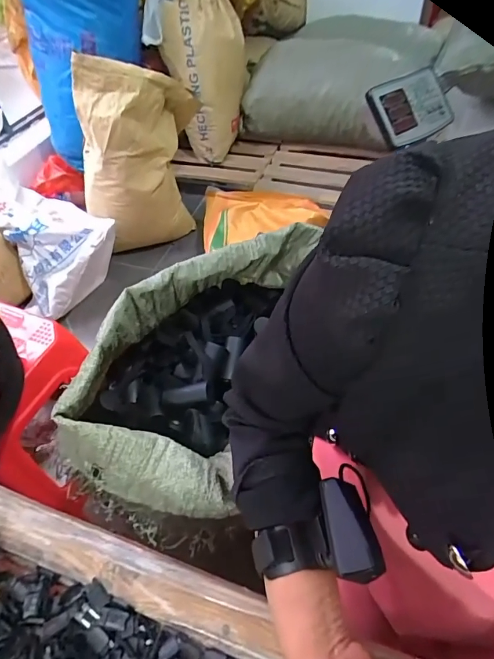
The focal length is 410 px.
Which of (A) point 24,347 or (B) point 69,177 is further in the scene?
(B) point 69,177

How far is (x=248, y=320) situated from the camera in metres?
0.61

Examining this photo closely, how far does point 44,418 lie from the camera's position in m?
1.24

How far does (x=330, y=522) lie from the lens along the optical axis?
307 mm

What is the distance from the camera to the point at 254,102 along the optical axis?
171.9 cm

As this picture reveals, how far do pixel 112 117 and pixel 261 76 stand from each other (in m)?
0.71

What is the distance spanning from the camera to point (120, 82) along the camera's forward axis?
1.28 meters

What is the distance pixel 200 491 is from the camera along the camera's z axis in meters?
0.41

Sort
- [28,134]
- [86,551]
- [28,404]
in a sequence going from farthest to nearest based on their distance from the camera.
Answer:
[28,134] → [28,404] → [86,551]

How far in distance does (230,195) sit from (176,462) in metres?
1.36

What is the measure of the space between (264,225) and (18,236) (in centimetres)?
84.1

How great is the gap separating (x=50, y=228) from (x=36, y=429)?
67.4 centimetres

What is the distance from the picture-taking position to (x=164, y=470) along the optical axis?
412mm

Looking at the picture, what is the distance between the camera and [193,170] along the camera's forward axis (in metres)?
1.84

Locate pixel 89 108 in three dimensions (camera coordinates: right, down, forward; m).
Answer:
(-0.511, -0.718, 1.329)

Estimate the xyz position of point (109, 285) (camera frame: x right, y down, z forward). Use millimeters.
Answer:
(-521, -169, 1557)

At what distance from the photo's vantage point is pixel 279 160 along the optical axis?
71.62 inches

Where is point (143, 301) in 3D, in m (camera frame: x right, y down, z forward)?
(-0.136, -0.037, 0.537)

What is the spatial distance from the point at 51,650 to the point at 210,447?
0.23 meters

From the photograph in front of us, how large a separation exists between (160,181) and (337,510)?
1441 mm

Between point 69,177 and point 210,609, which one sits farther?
point 69,177

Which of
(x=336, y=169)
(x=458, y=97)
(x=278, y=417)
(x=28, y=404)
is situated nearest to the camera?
(x=278, y=417)

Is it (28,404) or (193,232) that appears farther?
(193,232)
